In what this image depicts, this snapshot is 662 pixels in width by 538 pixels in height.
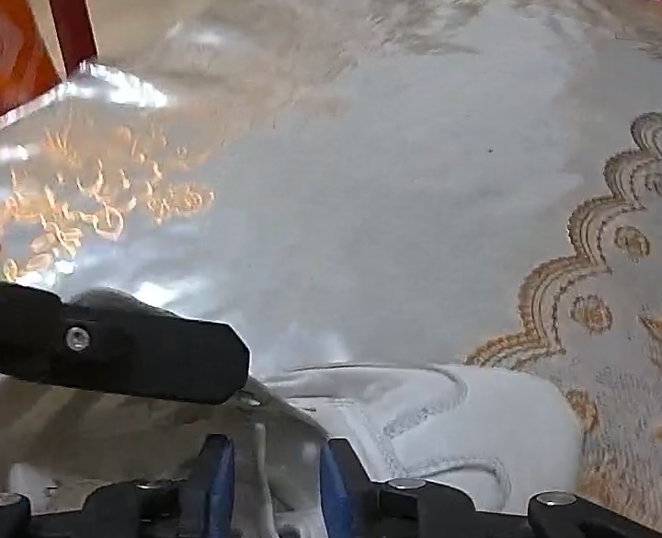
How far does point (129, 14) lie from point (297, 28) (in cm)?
239.0

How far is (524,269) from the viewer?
0.295m

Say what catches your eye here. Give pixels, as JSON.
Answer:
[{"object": "thin white lace", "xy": [267, 494]}]

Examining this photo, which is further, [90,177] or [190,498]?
[90,177]

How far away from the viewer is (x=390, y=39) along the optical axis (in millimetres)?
483

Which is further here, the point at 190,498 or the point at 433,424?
the point at 433,424

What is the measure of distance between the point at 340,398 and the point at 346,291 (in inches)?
3.75

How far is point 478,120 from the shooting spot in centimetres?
39.2

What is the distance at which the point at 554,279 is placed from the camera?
29.0cm

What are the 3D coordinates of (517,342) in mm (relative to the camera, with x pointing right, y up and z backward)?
(74, -29, -263)

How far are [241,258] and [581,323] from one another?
14.9 cm

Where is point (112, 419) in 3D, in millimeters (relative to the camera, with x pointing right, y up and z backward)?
(-57, -39, -170)

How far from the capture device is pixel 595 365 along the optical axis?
253mm

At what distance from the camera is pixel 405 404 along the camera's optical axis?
188mm

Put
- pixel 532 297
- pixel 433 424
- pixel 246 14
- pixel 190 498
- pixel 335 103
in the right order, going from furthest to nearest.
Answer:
pixel 246 14 > pixel 335 103 > pixel 532 297 > pixel 433 424 > pixel 190 498

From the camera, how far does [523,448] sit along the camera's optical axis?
0.178 meters

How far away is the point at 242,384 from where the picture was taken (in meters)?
0.160

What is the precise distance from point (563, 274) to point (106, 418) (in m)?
0.206
